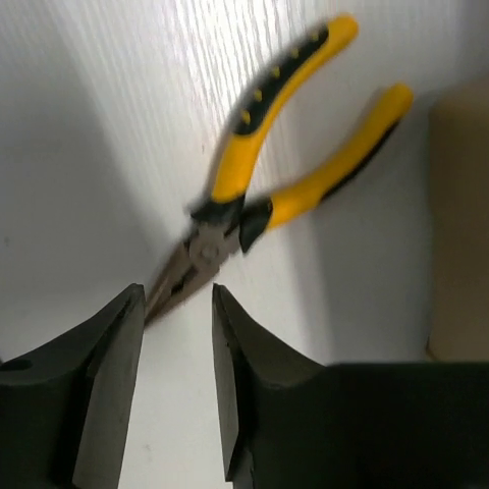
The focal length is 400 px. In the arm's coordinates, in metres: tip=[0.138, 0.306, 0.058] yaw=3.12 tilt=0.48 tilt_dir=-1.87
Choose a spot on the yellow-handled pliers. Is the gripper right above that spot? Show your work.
Yellow-handled pliers: at (224, 219)
Spot straight below the gripper: (167, 247)
Gap right in the picture ~ 0.025 m
Gap up in the picture ~ 0.017 m
Picture right, in the arm's axes = (cos(yaw), sin(yaw)) = (cos(3.12), sin(3.12)) = (-1.000, 0.022)
Picture up, in the arm's axes = (-sin(yaw), cos(yaw)) = (-0.022, -1.000)
Move = gap right * picture right + gap up * picture up = 0.025 * (-1.000, 0.022) + 0.017 * (-0.022, -1.000) = (-0.025, -0.016) m
New position = tip + move = (0.138, 0.306) + (-0.025, -0.016) = (0.113, 0.290) m
Distance to move = sqrt((-0.025)**2 + (-0.016)**2) = 0.030 m
Lined up (within 0.02 m)? 0.030 >= 0.02, so no
